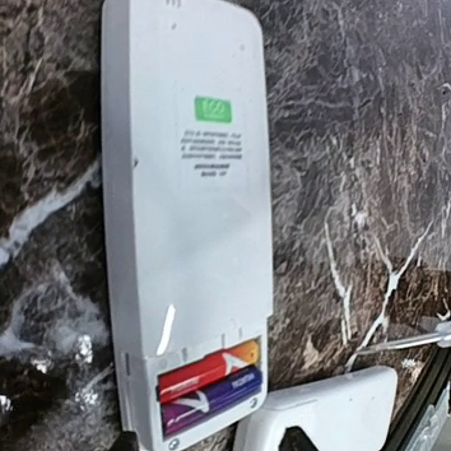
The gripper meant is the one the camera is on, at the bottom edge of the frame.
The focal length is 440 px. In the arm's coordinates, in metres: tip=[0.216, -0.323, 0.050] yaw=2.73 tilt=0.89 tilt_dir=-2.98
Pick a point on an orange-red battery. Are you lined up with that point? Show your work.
Orange-red battery: at (219, 365)
Where the gripper would land if it went straight down: (149, 419)
Gap right in the image ≈ 0.026 m
Gap up in the image ≈ 0.010 m
Image right, in the arm's axes = (cos(yaw), sin(yaw)) = (cos(2.73), sin(2.73)) = (-0.916, 0.400)
Image up, in the arm's axes = (-sin(yaw), cos(yaw)) = (-0.400, -0.916)
Move = gap right · image right + gap up · image up = 0.026 · (-0.916, 0.400) + 0.010 · (-0.400, -0.916) = (-0.028, 0.001) m
Goal = tip + move = (0.216, -0.323) + (-0.028, 0.001) = (0.188, -0.322) m
Length of the move = √((-0.028)² + 0.001²) = 0.028 m
Lined up (within 0.02 m)? 0.028 ≥ 0.02, so no
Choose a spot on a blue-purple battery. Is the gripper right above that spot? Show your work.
Blue-purple battery: at (214, 399)
Where the gripper would land if it went straight down: (149, 419)
Gap right in the image ≈ 0.025 m
Gap up in the image ≈ -0.001 m
Image right, in the arm's axes = (cos(yaw), sin(yaw)) = (cos(2.73), sin(2.73)) = (-0.916, 0.400)
Image up, in the arm's axes = (-sin(yaw), cos(yaw)) = (-0.400, -0.916)
Move = gap right · image right + gap up · image up = 0.025 · (-0.916, 0.400) + (-0.001) · (-0.400, -0.916) = (-0.023, 0.011) m
Goal = tip + move = (0.216, -0.323) + (-0.023, 0.011) = (0.193, -0.312) m
Length of the move = √((-0.023)² + 0.011²) = 0.025 m
Lined up (within 0.02 m)? 0.025 ≥ 0.02, so no
